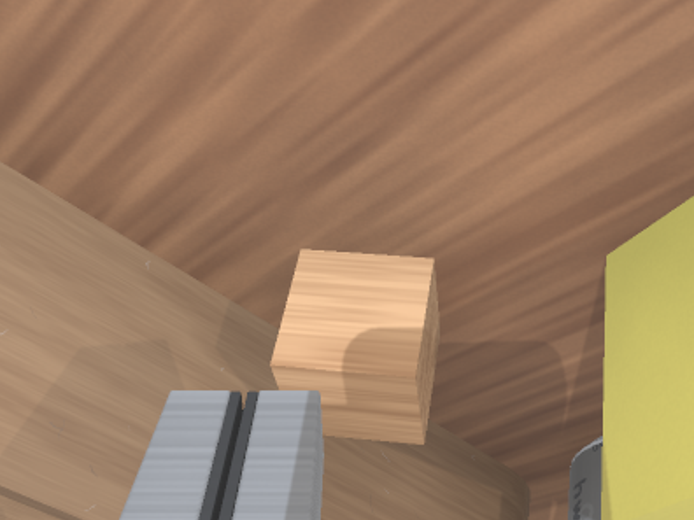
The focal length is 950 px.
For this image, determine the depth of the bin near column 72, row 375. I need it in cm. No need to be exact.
About 20 cm
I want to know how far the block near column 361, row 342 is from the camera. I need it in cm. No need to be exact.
About 19 cm
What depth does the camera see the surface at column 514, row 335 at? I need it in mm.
About 223 mm
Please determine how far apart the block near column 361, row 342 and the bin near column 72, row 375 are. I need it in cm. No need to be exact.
About 6 cm
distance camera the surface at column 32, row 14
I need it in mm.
About 169 mm
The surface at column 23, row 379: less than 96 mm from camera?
No
